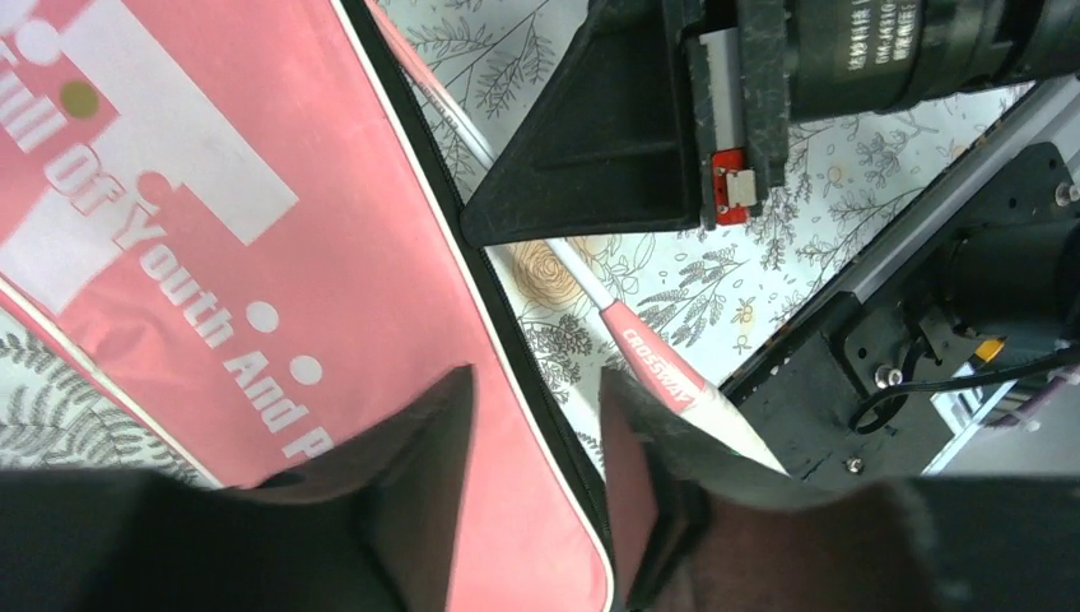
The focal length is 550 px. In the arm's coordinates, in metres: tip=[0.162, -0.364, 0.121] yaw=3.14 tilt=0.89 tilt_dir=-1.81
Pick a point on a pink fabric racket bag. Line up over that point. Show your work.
Pink fabric racket bag: at (237, 268)
Going straight down, the gripper lands at: (470, 348)
Offset right in the image ≈ -0.088 m
Offset up in the image ≈ 0.033 m
Image right, in the arm's axes = (cos(yaw), sin(yaw)) = (cos(3.14), sin(3.14)) = (-1.000, 0.002)
Image up, in the arm's axes = (-sin(yaw), cos(yaw)) = (-0.002, -1.000)
Move = offset right × image right + offset up × image up = -0.088 × (-1.000, 0.002) + 0.033 × (-0.002, -1.000) = (0.088, -0.033) m
New position = tip + move = (0.162, -0.364) + (0.088, -0.033) = (0.250, -0.397) m
Distance to move = √(0.088² + (-0.033)²) = 0.094 m
Lined up before moving (within 0.02 m)? 0.094 ≥ 0.02, so no
